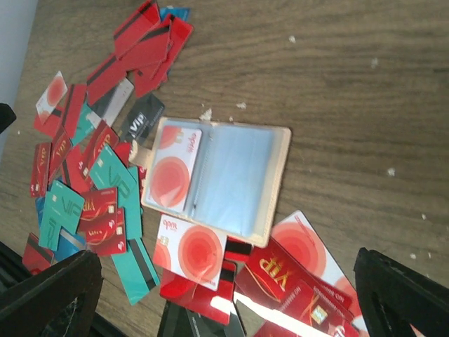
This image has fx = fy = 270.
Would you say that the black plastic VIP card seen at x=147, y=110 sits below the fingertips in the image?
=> no
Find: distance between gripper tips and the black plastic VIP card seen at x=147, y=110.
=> around 0.282m
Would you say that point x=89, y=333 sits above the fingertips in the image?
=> no
